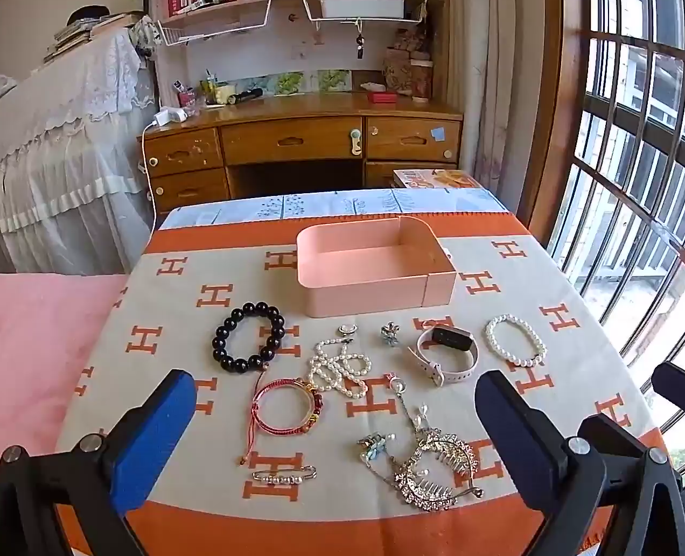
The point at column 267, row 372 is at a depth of 32.0 centimetres.
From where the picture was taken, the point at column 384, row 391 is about 30.0 centimetres away.
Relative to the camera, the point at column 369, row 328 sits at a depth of 36.5 centimetres.
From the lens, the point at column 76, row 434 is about 23.9 centimetres away.
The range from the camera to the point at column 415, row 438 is 26.0 centimetres.
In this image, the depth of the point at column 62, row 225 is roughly 107.7 centimetres.
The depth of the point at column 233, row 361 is 32.2 centimetres.
